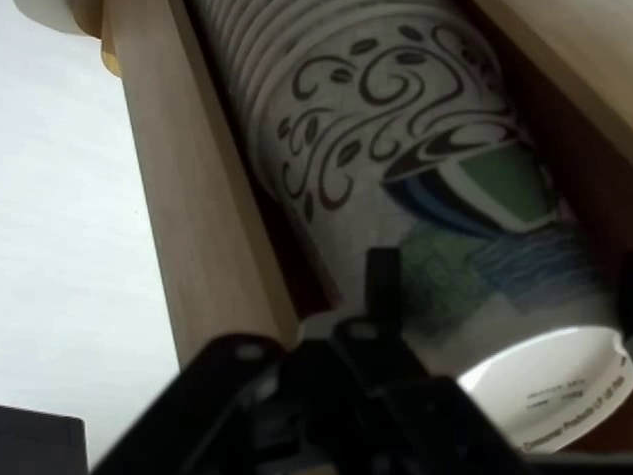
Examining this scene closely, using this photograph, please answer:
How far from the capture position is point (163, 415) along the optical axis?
10.4 centimetres

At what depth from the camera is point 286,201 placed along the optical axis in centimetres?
22.1

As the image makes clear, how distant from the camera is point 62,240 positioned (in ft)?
2.14

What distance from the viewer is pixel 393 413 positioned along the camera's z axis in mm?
95

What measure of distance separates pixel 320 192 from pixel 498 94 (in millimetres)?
62

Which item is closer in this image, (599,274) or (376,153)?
(599,274)

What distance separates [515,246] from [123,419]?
75.4 centimetres

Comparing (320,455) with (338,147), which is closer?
(320,455)

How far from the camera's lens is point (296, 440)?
0.12 meters

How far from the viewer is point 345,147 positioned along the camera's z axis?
0.21 m

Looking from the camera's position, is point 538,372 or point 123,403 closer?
point 538,372

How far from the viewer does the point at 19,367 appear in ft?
2.44

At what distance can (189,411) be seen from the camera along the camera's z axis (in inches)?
4.09

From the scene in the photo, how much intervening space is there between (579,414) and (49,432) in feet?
2.33

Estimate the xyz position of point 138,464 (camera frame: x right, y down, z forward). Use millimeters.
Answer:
(-22, 28, 94)

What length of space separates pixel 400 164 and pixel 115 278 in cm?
54.9

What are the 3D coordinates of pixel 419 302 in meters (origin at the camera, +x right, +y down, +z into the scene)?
(0.025, 0.016, 0.178)

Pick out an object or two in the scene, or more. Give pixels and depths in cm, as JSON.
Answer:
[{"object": "cups", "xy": [372, 84], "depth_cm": 21.3}]
